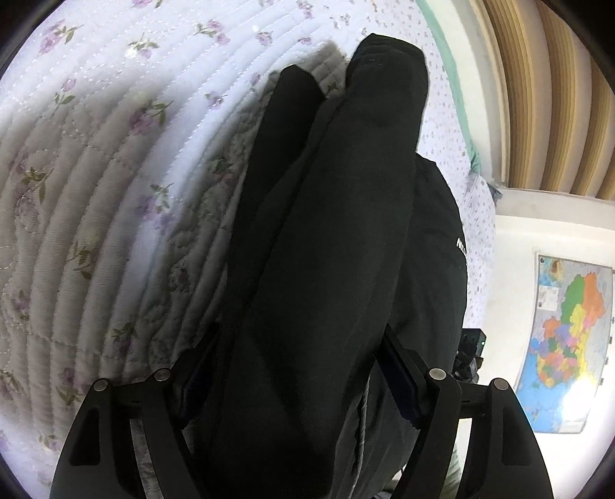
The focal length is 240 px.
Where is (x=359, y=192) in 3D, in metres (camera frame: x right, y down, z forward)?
(0.022, -0.027, 0.086)

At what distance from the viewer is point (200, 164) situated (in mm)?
92

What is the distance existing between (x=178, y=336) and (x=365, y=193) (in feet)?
0.342

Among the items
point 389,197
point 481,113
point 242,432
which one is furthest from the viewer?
point 481,113

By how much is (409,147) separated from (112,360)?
0.171 meters

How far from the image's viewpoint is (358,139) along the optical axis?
0.089m

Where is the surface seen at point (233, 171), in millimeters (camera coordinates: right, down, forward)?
(-33, -45, 107)

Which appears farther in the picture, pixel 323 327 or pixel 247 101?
pixel 247 101

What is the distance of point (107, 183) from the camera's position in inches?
2.44

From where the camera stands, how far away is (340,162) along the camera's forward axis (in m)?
0.086

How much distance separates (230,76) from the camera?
0.088 metres

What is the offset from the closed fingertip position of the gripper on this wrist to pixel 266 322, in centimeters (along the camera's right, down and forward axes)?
(-1.2, -1.5, -5.2)

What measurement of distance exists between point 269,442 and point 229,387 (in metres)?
0.025

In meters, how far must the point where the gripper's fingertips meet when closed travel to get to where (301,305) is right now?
0.057

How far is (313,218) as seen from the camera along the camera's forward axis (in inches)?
3.28

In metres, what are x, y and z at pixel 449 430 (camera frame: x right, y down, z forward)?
(0.041, 0.047, 0.044)

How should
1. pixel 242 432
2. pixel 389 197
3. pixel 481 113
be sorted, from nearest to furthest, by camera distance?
pixel 242 432, pixel 389 197, pixel 481 113

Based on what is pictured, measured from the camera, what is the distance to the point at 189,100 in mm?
78

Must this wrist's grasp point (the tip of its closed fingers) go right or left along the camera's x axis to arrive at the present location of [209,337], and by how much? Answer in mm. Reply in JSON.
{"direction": "left", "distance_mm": 39}

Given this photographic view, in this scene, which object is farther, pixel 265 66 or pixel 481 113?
pixel 481 113

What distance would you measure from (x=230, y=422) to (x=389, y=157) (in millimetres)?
126

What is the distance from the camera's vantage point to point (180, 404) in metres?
0.061

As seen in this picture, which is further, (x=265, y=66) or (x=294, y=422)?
(x=265, y=66)

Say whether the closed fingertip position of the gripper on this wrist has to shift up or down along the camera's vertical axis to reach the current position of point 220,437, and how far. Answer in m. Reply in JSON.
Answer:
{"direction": "down", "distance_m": 0.030}

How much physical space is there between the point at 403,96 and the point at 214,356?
161 millimetres

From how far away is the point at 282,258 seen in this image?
0.083 metres

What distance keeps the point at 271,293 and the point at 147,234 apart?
55 mm
